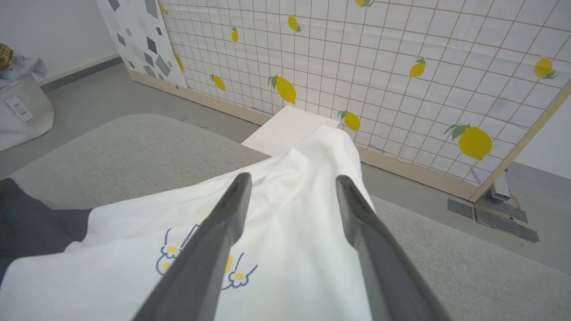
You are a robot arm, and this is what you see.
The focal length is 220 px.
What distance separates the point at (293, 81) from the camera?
around 76.7 centimeters

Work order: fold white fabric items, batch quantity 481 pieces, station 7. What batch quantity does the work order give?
The work order gives a batch quantity of 481 pieces.

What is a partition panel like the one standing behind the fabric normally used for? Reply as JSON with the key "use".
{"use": "dividing or screening off a space"}

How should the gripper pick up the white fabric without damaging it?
Pinch a raised fold gently

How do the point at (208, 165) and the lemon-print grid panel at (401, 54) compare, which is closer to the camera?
the point at (208, 165)

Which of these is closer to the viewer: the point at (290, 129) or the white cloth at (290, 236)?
the white cloth

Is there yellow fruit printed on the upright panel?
Yes, the upright panel has yellow lemons printed on it.

